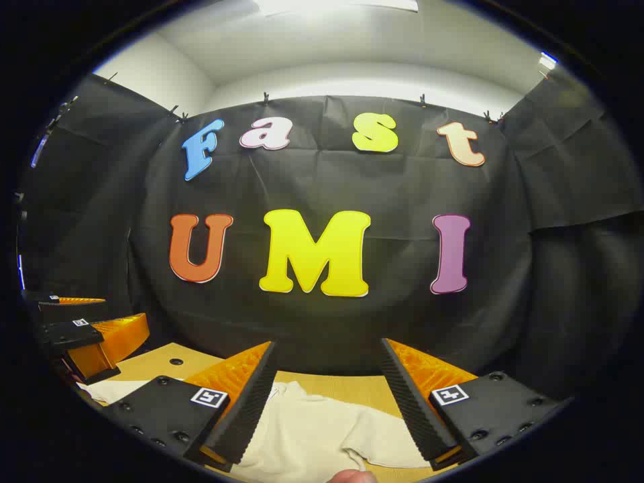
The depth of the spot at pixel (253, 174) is 72 centimetres.
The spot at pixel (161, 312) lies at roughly 68 centimetres from the camera.
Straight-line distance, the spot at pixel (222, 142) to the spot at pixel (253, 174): 26 centimetres.
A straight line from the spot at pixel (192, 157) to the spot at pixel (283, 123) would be 42 centimetres long.
